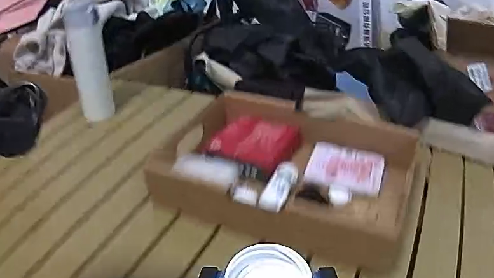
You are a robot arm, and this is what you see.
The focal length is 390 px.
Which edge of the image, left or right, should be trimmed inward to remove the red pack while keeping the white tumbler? right
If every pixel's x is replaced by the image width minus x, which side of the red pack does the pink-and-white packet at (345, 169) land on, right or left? left
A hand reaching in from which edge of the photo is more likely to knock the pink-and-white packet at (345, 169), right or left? right
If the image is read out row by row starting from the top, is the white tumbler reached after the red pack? no
